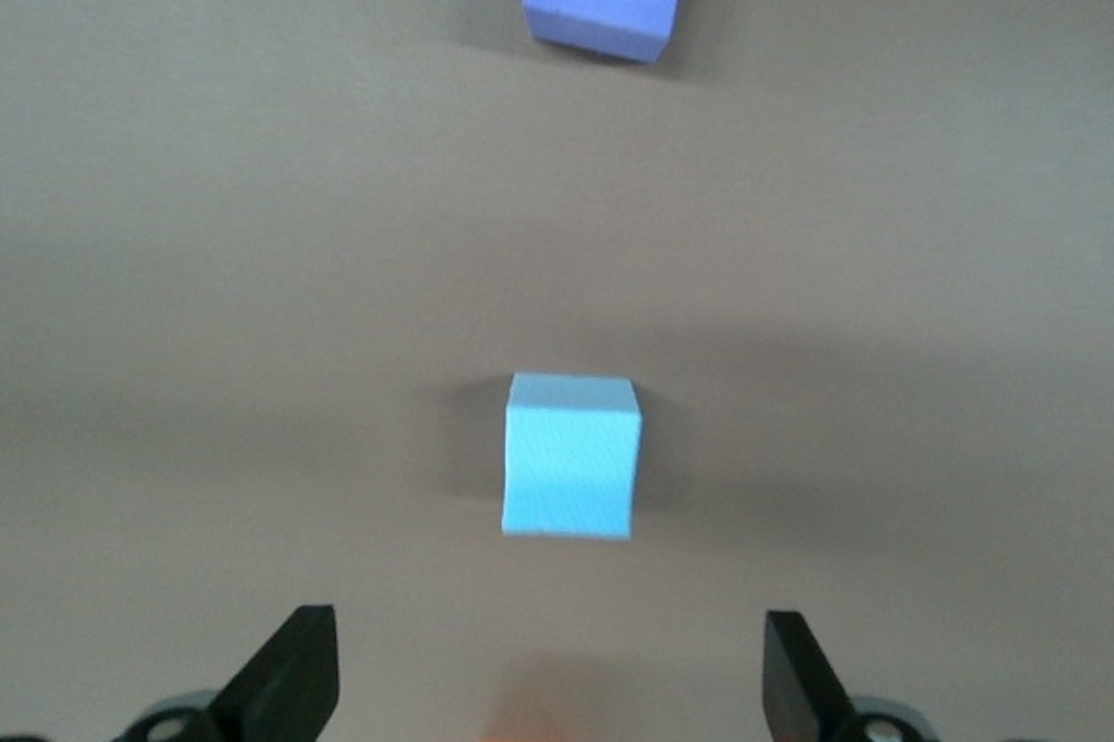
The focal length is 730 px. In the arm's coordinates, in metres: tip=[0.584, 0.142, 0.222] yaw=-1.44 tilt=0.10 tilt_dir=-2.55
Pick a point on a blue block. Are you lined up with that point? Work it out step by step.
Blue block: at (573, 453)
Spot straight below the gripper: (561, 423)
Offset right in the image ≈ 0.005 m
Offset up in the image ≈ -0.014 m
Image right, in the arm's axes = (cos(yaw), sin(yaw)) = (cos(-1.44), sin(-1.44)) = (0.130, -0.991)
Image up, in the arm's axes = (-sin(yaw), cos(yaw)) = (0.991, 0.130)
Move = offset right · image right + offset up · image up = 0.005 · (0.130, -0.991) + (-0.014) · (0.991, 0.130) = (-0.013, -0.007) m
New position = tip + move = (0.584, 0.142) + (-0.013, -0.007) = (0.571, 0.135) m
Distance to move = √((-0.013)² + (-0.007)²) = 0.015 m
Lined up (within 0.02 m)? 0.015 < 0.02, so yes
